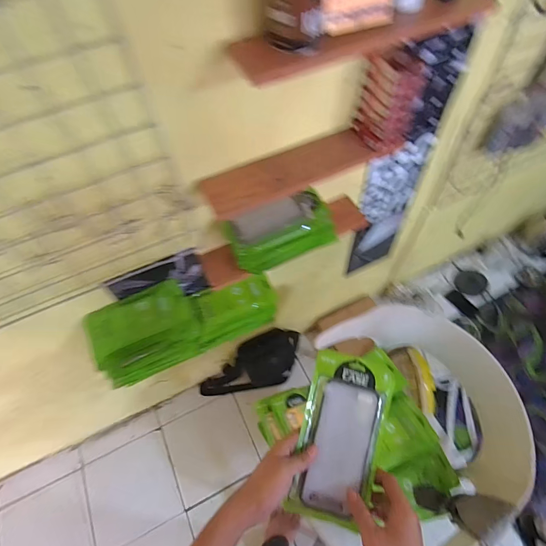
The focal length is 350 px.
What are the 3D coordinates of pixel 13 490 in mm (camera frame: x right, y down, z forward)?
(-904, 759, 1259)

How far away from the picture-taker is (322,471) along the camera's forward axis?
0.465 meters

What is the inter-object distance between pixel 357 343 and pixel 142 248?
596mm

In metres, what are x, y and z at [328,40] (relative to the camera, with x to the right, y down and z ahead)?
(0.076, -0.318, 0.477)

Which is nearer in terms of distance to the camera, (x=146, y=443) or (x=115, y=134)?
(x=115, y=134)

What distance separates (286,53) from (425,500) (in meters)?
0.908

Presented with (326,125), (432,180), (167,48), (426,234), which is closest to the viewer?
(167,48)

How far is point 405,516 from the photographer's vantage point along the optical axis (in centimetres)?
41.6

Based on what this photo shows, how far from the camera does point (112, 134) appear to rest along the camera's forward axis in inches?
19.67

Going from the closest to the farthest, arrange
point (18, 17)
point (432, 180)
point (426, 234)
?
point (18, 17) < point (432, 180) < point (426, 234)

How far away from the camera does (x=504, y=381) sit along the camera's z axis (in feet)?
2.358

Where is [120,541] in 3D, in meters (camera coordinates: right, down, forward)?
(-0.505, 0.893, 1.194)

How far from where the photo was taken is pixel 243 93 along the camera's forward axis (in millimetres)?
554

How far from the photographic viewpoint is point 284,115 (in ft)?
2.020

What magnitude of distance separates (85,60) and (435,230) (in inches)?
47.94

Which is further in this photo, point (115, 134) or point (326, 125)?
point (326, 125)

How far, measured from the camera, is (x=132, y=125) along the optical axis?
50.4 cm

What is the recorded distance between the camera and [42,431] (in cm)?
116.9

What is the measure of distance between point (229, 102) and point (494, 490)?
88.9cm

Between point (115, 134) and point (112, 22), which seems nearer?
point (112, 22)

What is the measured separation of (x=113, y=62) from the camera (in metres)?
0.433

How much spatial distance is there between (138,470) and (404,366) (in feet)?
3.382

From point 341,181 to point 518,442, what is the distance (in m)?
0.672
